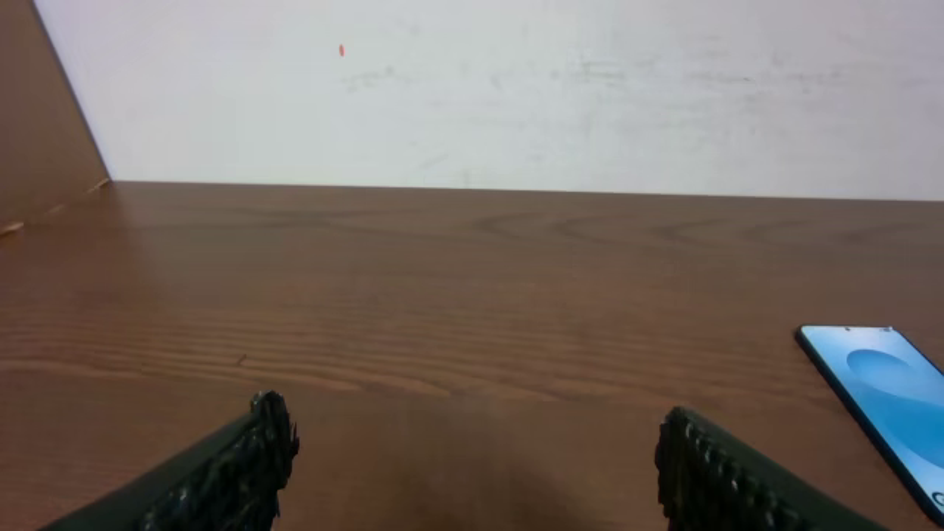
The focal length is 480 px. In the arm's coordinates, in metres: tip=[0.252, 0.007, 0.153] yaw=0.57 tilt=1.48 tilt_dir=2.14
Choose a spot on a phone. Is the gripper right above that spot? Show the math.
Phone: at (887, 382)
Where the gripper would land: below the picture
Gap right in the picture ≈ 0.276 m
Gap up in the picture ≈ 0.167 m
Picture right, in the arm's axes = (cos(yaw), sin(yaw)) = (cos(0.57), sin(0.57)) = (0.842, 0.540)
Picture up, in the arm's axes = (-sin(yaw), cos(yaw)) = (-0.540, 0.842)
Move = gap right * picture right + gap up * picture up = 0.276 * (0.842, 0.540) + 0.167 * (-0.540, 0.842) = (0.142, 0.290) m
Goal = tip + move = (0.252, 0.007) + (0.142, 0.290) = (0.394, 0.297) m
Length of the move = sqrt(0.142^2 + 0.290^2) = 0.323 m
Lined up (within 0.02 m)? 0.323 >= 0.02, so no
